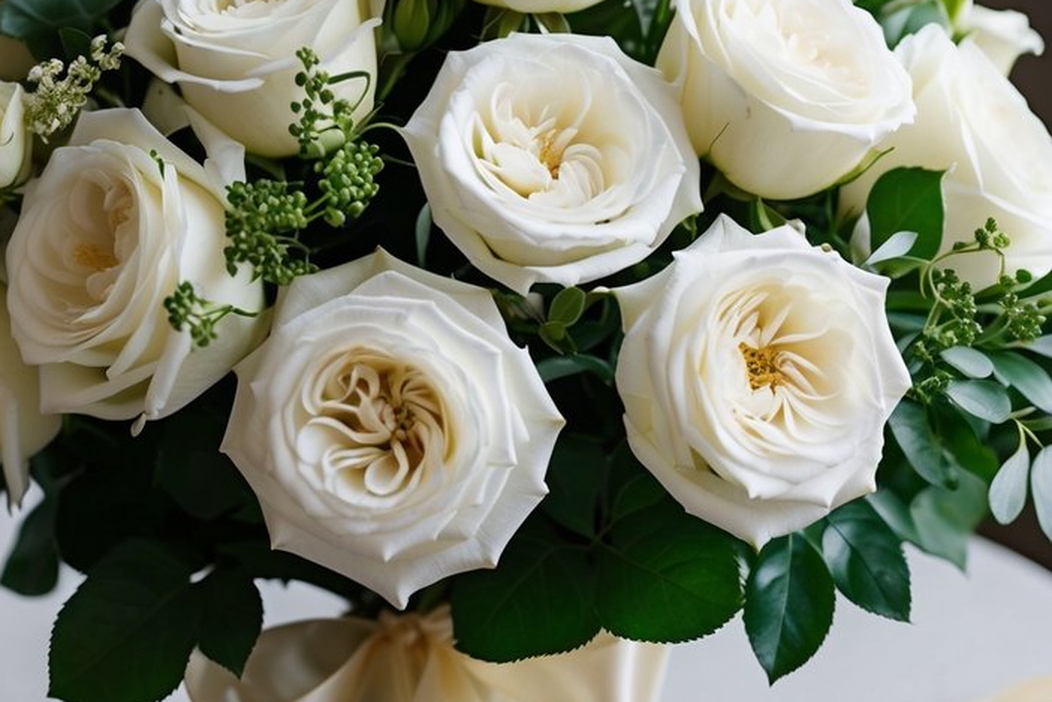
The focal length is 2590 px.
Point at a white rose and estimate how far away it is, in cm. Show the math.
Pixel: (391, 425)
Opposite edges: (315, 277), (467, 568)
Apparent size = sqrt((467 - 315)**2 + (568 - 277)**2) = 328 px
Real size ~ 8.2 cm
Depth = focal length * real size / apparent size = 2590 * 8.2 / 328 = 64.7 cm
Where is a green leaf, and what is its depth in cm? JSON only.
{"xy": [124, 632], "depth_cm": 72.1}
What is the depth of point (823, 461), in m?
0.637
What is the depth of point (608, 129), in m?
0.651
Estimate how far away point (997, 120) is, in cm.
71.9
